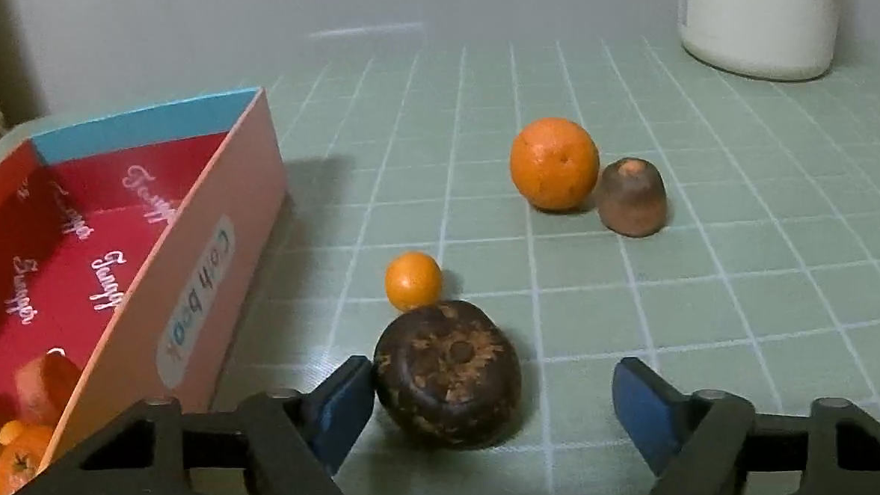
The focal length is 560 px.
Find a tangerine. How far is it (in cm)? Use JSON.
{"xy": [555, 157], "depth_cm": 22.9}
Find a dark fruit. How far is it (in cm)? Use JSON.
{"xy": [447, 369], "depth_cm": 14.6}
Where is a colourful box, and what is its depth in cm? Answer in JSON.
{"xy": [114, 241], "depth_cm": 24.9}
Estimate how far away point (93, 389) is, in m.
0.105
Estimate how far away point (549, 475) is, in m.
0.145
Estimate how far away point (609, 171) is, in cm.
23.0
